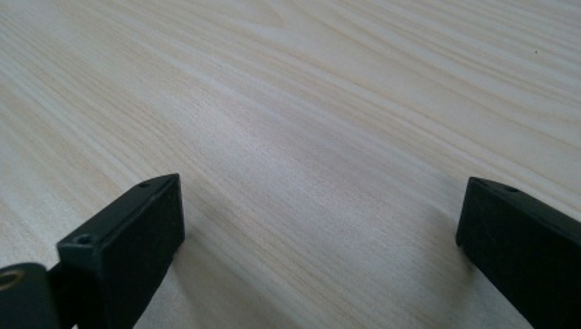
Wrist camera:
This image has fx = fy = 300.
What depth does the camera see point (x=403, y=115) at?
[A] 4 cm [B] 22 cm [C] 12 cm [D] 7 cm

[C] 12 cm

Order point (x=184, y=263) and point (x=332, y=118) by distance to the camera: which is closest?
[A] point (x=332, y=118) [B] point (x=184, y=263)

[B] point (x=184, y=263)

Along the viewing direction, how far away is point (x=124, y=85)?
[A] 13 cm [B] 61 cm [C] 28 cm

[A] 13 cm

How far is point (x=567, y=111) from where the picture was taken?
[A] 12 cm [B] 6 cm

[A] 12 cm

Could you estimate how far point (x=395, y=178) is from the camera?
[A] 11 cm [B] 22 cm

[A] 11 cm

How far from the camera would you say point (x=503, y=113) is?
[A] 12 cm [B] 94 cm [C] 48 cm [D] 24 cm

[A] 12 cm

